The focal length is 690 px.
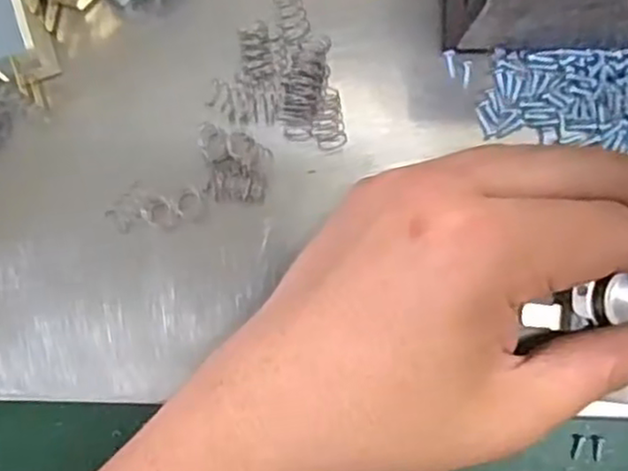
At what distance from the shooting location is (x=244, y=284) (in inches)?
9.62

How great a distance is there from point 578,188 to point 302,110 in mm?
97

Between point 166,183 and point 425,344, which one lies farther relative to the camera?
point 166,183

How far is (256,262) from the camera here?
246 millimetres

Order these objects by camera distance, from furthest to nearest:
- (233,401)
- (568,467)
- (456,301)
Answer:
(568,467) > (233,401) > (456,301)

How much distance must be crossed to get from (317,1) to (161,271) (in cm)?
11.4

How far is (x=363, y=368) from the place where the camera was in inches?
7.10

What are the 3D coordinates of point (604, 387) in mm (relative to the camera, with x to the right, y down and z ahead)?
(82, 43, 200)

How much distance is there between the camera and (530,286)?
0.17m

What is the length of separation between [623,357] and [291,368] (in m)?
0.09

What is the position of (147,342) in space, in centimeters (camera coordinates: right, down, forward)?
(-6.0, 3.9, 24.2)

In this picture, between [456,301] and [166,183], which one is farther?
[166,183]

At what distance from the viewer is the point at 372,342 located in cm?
17.9

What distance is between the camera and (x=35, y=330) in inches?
9.53

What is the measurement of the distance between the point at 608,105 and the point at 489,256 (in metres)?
0.11

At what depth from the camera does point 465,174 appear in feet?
0.62

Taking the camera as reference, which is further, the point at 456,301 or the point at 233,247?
the point at 233,247

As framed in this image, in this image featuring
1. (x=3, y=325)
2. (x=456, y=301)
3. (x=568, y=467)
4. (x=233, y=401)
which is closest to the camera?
(x=456, y=301)

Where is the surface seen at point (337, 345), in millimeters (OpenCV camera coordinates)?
(6, 30, 184)

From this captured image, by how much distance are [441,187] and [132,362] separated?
0.13m

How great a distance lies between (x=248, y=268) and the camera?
245 mm

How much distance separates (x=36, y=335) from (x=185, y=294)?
5.7cm

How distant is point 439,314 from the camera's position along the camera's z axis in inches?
6.75
